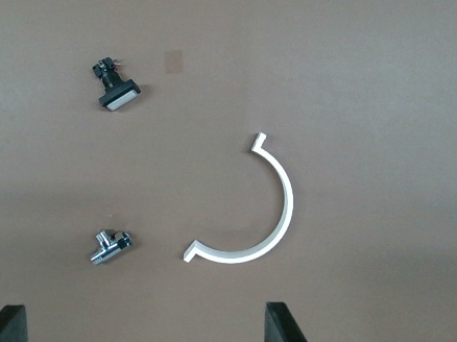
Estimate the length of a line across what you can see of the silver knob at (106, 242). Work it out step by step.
Physical size: about 3.6 cm
Edge pixels: (100, 232), (114, 255)
Apparent size = sqrt((114 - 100)^2 + (255 - 232)^2) = 27 px
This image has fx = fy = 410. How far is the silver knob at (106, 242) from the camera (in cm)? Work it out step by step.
Distance = focal length * physical size / apparent size = 410 * 3.6 / 27 = 54.7 cm
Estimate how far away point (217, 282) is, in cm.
54.8
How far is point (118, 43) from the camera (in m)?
0.537
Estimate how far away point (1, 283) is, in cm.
57.4
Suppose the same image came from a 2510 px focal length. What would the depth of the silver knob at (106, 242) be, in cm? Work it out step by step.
Distance = focal length * physical size / apparent size = 2510 * 3.6 / 27 = 334.7 cm
